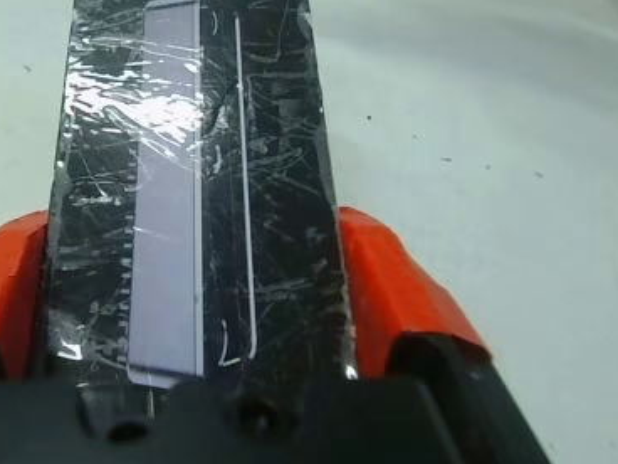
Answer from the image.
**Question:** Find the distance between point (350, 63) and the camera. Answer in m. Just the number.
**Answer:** 0.219

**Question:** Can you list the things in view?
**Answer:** dark scratched shiny object, orange-red gripper fingers, black gripper parts, white surface

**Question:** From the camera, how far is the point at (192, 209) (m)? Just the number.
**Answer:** 0.106

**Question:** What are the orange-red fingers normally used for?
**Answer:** gripping and holding objects

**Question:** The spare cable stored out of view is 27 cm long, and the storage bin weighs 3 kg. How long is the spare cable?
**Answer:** The spare cable is 27 cm long.

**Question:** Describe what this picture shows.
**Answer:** A gripper with orange-red fingers holds a dark, shiny, scratched object with a pale strip along it, above a white surface with a few small specks.

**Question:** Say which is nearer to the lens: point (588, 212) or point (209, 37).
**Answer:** point (209, 37)

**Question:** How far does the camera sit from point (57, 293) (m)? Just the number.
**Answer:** 0.092

